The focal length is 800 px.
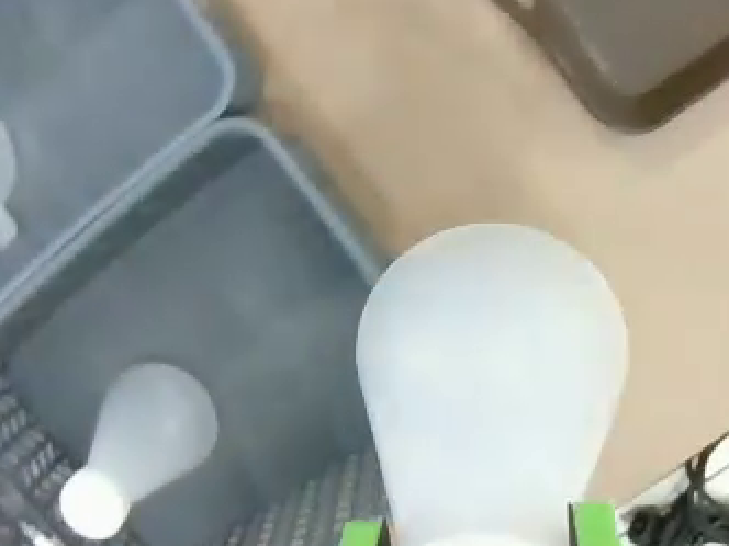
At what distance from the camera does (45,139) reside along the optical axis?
1.692ft

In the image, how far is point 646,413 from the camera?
52.6 centimetres

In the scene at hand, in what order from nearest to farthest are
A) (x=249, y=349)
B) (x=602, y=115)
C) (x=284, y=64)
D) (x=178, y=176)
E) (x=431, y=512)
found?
(x=431, y=512) < (x=178, y=176) < (x=602, y=115) < (x=284, y=64) < (x=249, y=349)

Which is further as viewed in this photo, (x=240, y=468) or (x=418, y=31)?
(x=240, y=468)

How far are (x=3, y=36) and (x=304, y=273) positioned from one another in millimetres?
271

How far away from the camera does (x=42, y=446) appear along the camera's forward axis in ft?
1.800

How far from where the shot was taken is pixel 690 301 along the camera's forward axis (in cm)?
50.6

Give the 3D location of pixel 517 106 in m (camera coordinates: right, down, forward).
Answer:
(0.095, -0.106, 0.491)

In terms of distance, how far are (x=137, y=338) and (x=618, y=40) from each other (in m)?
0.376

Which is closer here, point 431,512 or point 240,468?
point 431,512

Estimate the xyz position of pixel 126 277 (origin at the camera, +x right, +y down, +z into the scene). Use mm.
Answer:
(-164, 1, 534)

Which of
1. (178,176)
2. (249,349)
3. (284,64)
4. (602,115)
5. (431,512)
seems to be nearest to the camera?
(431,512)

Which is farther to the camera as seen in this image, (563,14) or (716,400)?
(716,400)

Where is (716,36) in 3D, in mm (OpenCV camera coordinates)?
(222, -156, 462)

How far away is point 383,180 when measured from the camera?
51.0 cm

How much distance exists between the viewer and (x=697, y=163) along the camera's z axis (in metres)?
0.485

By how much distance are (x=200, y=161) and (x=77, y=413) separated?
246 mm

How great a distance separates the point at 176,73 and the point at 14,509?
1.012ft

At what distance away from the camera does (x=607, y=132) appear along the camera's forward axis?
0.488m

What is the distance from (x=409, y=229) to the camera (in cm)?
51.5

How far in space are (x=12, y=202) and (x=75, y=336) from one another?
106 millimetres

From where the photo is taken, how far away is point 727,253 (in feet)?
1.629

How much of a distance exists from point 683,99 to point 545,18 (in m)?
0.097
